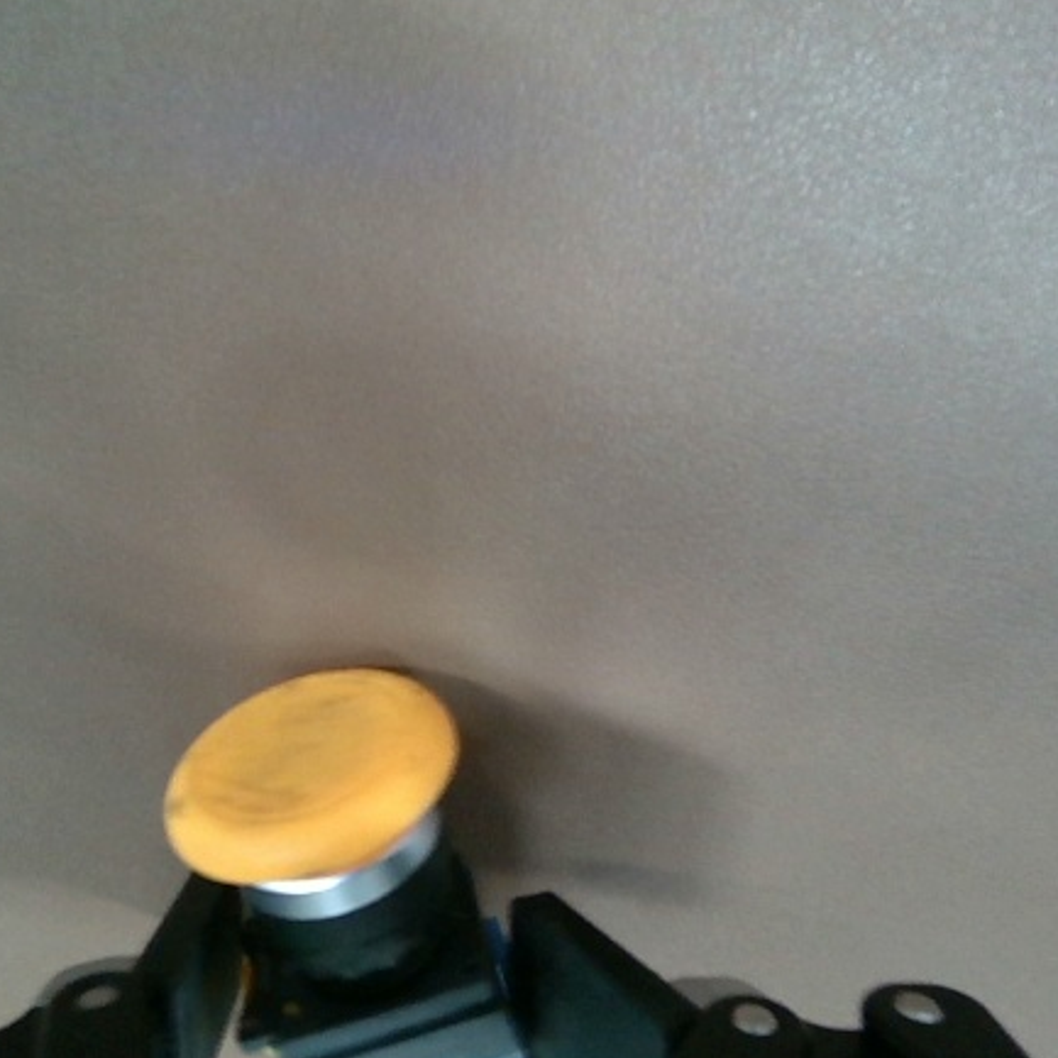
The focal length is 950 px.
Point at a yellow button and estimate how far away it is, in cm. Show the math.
Pixel: (321, 770)
Edges: (167, 793), (455, 757)
Size in pixels = √((455 − 167)² + (793 − 757)²) = 290 px
Actual size ≈ 3.8 cm
Distance = focal length × actual size ÷ size in pixels = 950 × 3.8 ÷ 290 = 12.4 cm
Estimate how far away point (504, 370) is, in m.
0.120
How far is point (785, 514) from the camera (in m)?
0.128
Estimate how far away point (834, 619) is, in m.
0.135
